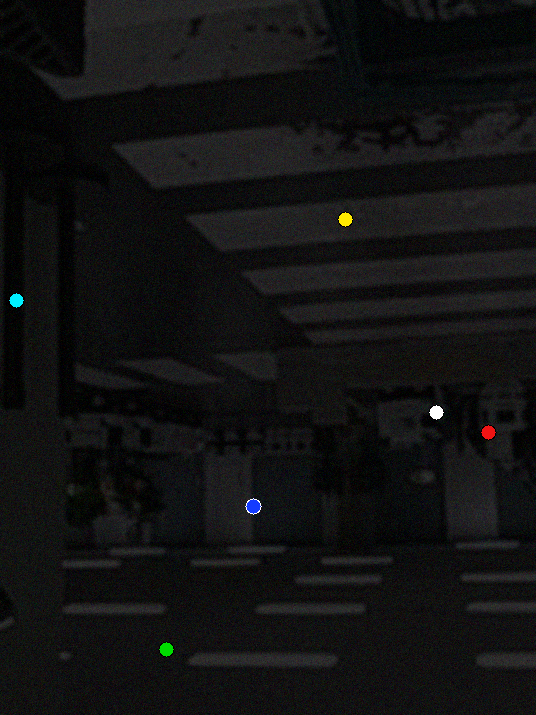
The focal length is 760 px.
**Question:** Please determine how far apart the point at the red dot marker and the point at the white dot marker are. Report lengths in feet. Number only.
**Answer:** 2.6

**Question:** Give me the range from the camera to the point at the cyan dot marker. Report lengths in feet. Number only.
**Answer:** 8.0

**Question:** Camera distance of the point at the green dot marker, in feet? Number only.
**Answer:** 22.1

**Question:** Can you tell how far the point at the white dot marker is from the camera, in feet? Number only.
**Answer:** 29.0

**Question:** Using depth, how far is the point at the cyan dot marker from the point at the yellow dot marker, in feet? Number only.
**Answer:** 5.0

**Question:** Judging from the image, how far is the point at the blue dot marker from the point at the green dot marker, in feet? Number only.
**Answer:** 21.8

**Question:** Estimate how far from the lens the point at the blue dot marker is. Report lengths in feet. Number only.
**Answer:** 43.8

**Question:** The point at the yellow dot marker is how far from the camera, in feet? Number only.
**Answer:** 11.0

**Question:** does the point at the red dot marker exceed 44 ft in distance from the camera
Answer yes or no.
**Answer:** no

